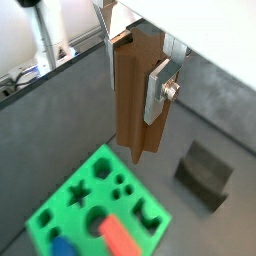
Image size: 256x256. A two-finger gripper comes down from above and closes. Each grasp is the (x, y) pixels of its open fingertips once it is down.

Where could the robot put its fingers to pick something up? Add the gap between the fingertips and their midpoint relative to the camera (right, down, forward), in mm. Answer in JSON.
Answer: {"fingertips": [[173, 174], [198, 173]], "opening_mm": 69, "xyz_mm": [165, 91, 419]}

